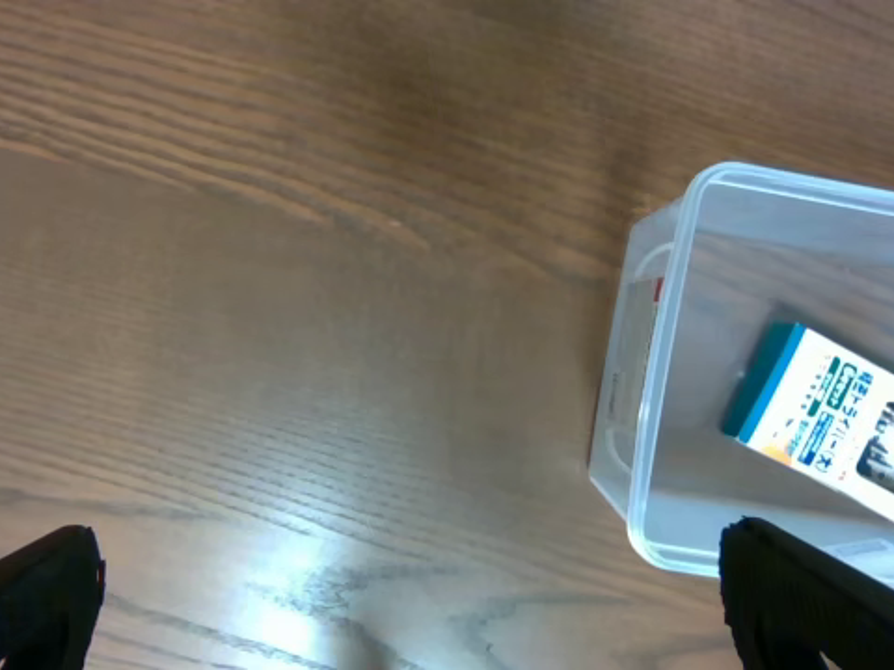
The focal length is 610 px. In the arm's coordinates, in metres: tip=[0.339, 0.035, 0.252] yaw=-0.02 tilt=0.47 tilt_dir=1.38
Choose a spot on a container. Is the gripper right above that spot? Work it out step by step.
Container: at (883, 267)
Going straight down, the gripper lands at: (390, 393)
Offset right in the image ≈ 0.309 m
Offset up in the image ≈ 0.079 m
Image right, in the arm's axes = (cos(yaw), sin(yaw)) = (cos(-0.02), sin(-0.02)) = (1.000, -0.020)
Image up, in the arm's axes = (-sin(yaw), cos(yaw)) = (0.020, 1.000)
Move = offset right × image right + offset up × image up = 0.309 × (1.000, -0.020) + 0.079 × (0.020, 1.000) = (0.311, 0.073) m
Target = tip + move = (0.339, 0.035) + (0.311, 0.073) = (0.650, 0.108) m
Length of the move = √(0.311² + 0.073²) = 0.319 m
Lined up (within 0.02 m)? 0.319 ≥ 0.02, so no
